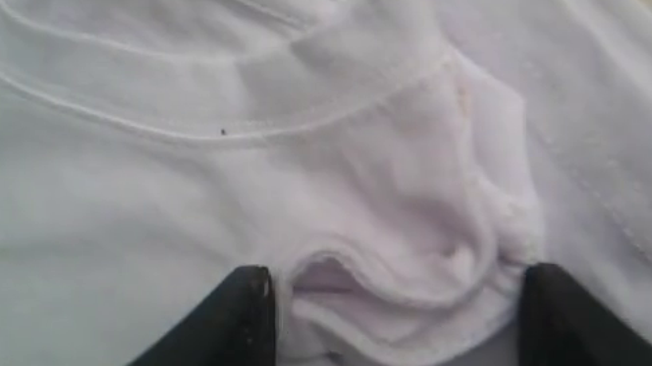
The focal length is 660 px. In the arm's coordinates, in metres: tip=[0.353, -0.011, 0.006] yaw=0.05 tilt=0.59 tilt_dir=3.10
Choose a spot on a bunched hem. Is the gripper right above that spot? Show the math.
Bunched hem: pixel (409, 284)
Going straight down, the gripper lands at: (402, 318)
Error right in the picture ≈ 0.000 m
Error up in the picture ≈ 0.007 m
Picture right, in the arm's axes = (cos(yaw), sin(yaw)) = (cos(0.05), sin(0.05)) = (0.999, 0.050)
Picture up, in the arm's axes = (-sin(yaw), cos(yaw)) = (-0.050, 0.999)
Move = error right * picture right + error up * picture up = 0.000 * (0.999, 0.050) + 0.007 * (-0.050, 0.999) = (0.000, 0.007) m
Goal = tip + move = (0.353, -0.011) + (0.000, 0.007) = (0.353, -0.004) m
Distance to move = sqrt(0.000^2 + 0.007^2) = 0.007 m
Lined up (within 0.02 m)? 0.007 < 0.02, so yes
